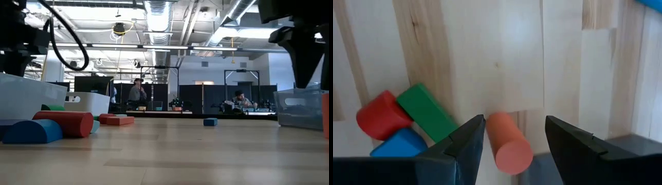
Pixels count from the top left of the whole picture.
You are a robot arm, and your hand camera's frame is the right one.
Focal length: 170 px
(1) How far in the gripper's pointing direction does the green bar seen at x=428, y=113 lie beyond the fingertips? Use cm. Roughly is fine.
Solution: 4 centimeters
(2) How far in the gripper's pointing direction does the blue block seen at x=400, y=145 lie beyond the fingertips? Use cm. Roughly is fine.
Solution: 2 centimeters
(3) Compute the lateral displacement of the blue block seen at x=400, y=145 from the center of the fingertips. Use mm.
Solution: left: 95 millimeters
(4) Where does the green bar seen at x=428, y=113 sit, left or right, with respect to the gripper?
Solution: left
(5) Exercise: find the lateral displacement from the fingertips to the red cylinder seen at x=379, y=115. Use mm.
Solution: left: 110 millimeters
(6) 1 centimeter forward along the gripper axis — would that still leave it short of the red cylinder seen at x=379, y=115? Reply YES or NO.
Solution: YES
